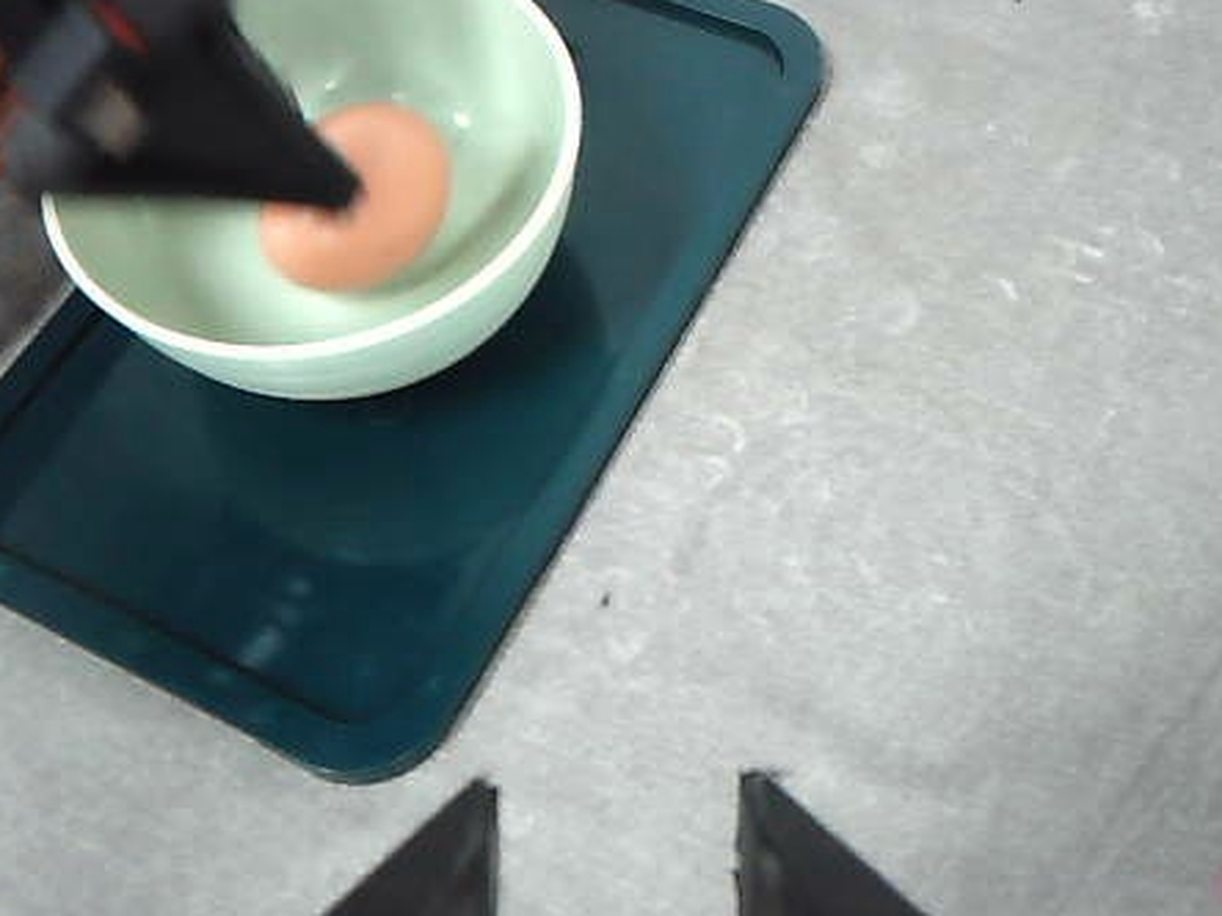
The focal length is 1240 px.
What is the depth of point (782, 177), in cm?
37.2
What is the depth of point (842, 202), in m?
0.367
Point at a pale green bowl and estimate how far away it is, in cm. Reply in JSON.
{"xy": [359, 17], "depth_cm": 34.2}
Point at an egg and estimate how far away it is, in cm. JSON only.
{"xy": [354, 246], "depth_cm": 32.7}
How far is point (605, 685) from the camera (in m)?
0.308
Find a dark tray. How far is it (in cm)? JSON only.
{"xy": [318, 569], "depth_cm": 32.2}
